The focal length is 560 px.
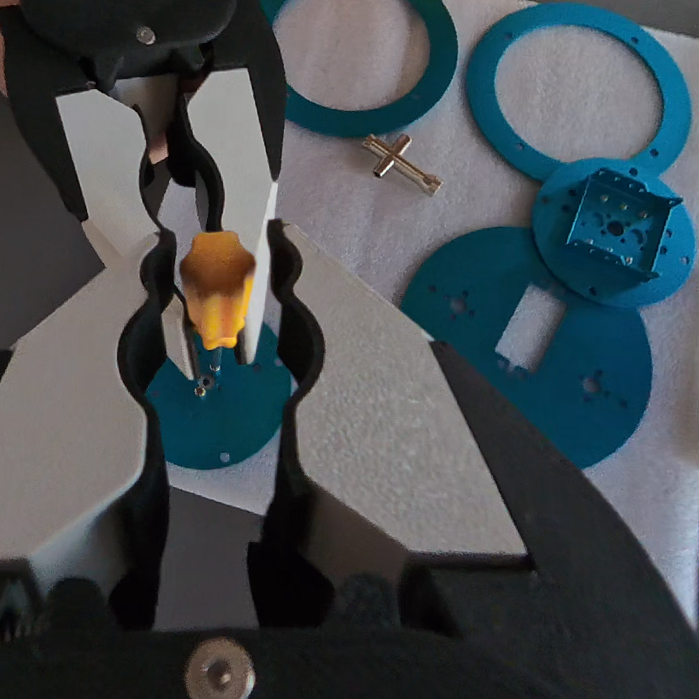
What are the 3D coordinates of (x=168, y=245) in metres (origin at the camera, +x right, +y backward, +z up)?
(-0.041, -0.119, 0.024)

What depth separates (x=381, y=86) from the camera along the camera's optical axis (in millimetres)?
310

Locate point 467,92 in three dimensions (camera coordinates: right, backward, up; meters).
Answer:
(0.062, -0.316, 0.144)

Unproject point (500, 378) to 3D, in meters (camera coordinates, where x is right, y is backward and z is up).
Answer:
(0.066, -0.293, -0.011)

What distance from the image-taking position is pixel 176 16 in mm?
166

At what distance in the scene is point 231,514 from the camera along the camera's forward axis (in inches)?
10.27

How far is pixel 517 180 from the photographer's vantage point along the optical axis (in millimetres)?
315

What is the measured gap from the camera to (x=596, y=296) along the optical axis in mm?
307

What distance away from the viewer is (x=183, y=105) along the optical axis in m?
0.17

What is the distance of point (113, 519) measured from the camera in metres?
0.07

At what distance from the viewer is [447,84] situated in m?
0.31

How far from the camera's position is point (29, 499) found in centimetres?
6.6
